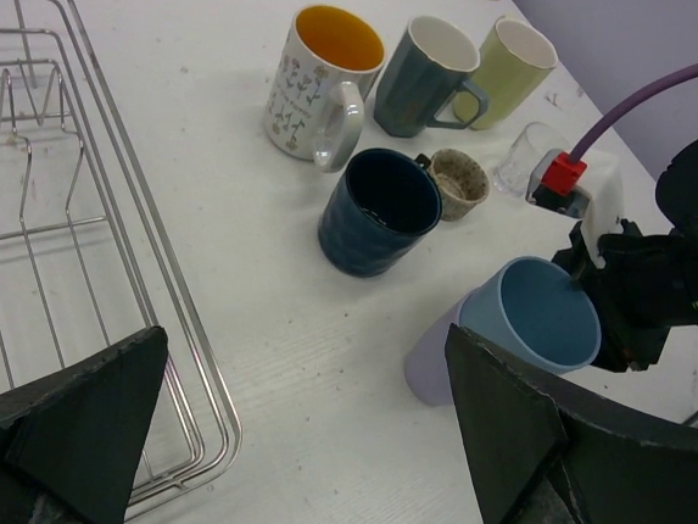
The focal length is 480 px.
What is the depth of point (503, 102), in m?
0.566
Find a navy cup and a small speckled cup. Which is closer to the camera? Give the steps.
Navy cup: at (384, 206), depth ≈ 46.2 cm
Small speckled cup: at (459, 177), depth ≈ 53.6 cm
Comparison: 46.2 < 53.6
Closer to the camera: navy cup
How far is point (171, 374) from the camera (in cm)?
34.7
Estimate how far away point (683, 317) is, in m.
0.292
